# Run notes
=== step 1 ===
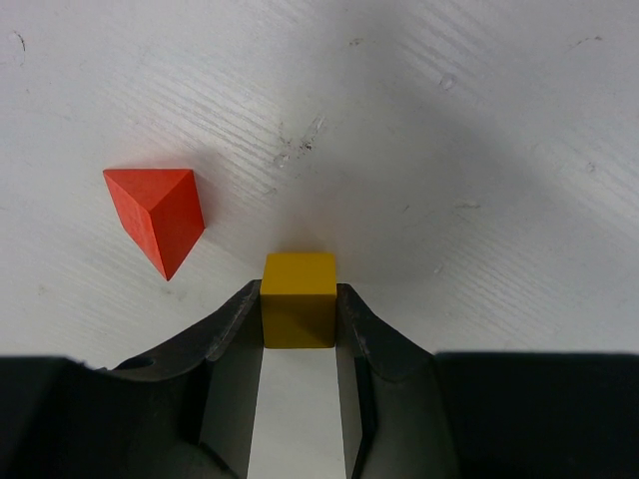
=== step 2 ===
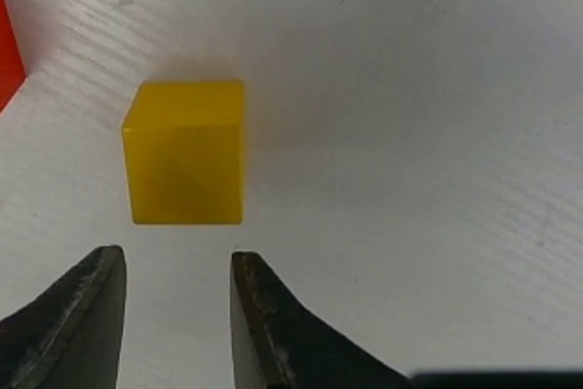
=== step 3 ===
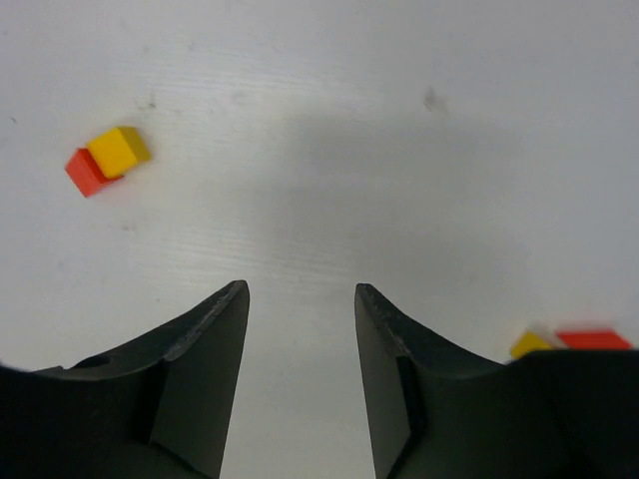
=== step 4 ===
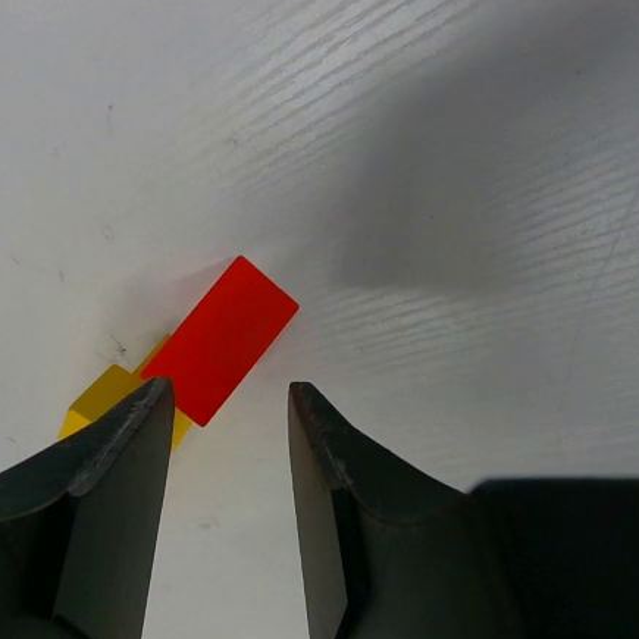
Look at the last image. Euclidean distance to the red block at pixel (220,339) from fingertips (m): 0.02
